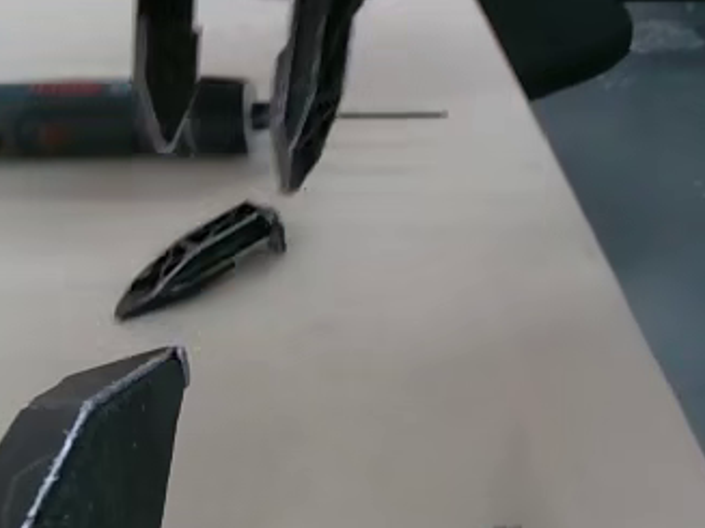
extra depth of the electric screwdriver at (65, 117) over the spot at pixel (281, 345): 3.3 inches.
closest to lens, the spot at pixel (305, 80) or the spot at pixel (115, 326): The spot at pixel (305, 80).
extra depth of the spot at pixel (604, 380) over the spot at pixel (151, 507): 8.6 inches.
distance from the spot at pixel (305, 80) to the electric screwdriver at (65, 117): 6.5 inches.
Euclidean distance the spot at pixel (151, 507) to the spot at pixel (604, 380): 9.7 inches.
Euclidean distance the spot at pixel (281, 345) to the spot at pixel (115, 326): 2.7 inches.
